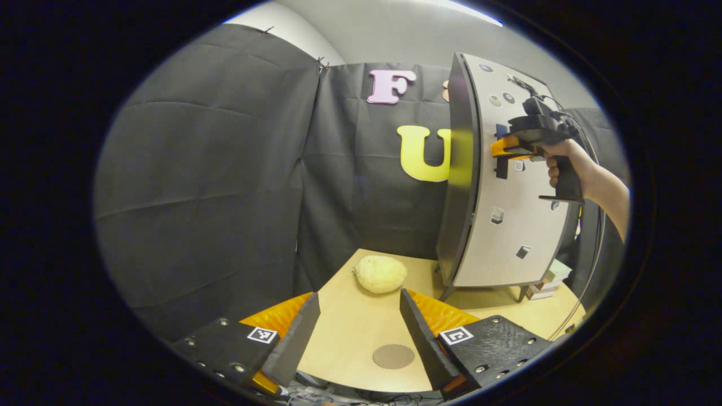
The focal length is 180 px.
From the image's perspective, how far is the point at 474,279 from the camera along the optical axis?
41.7cm

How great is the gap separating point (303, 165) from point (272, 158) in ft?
0.68

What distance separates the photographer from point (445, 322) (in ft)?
0.28

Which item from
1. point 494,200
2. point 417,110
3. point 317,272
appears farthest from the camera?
point 317,272

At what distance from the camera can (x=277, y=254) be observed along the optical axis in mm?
807

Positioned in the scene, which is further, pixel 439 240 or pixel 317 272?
pixel 317 272

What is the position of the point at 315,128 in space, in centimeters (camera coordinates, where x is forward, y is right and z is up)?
(92.5, -25.9, 50.3)

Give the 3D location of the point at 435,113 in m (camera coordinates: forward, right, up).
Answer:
(0.827, 0.417, 0.585)

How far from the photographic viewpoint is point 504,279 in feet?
1.26

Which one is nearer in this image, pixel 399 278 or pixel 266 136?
pixel 399 278

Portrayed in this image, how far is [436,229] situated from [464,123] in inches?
22.69

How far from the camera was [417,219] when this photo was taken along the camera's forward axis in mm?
846

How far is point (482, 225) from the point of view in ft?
1.29

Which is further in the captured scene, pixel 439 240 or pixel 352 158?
pixel 352 158

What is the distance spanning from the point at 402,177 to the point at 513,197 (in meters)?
0.55

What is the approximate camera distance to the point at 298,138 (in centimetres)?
86.9

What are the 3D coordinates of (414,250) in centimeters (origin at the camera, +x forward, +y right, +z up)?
(88.0, 28.1, -26.5)

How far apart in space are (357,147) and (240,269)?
2.934ft

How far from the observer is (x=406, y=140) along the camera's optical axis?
0.84 metres

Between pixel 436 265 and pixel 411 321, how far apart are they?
31.18 inches

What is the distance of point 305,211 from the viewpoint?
3.119 ft

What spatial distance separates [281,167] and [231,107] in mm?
430

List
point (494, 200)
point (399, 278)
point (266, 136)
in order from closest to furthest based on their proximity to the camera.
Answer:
1. point (494, 200)
2. point (399, 278)
3. point (266, 136)
